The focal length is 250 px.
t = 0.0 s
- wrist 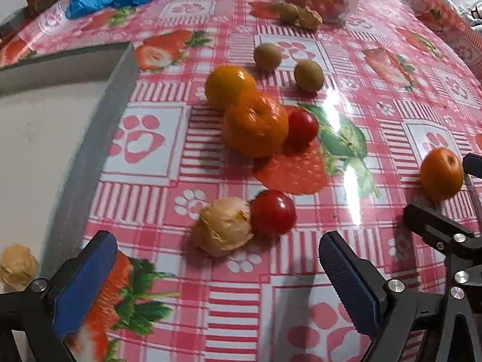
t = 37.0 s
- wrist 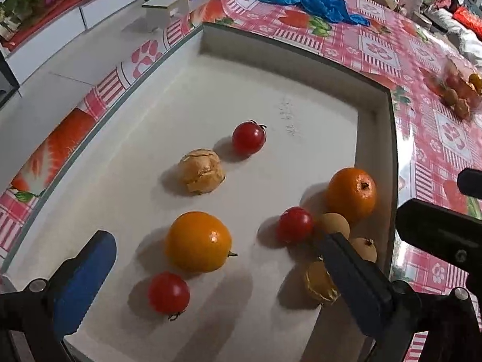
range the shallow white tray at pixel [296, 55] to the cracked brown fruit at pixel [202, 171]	0.16 metres
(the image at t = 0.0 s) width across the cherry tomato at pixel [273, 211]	0.02 metres
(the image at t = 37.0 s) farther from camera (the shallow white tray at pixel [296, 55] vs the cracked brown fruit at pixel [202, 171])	the shallow white tray
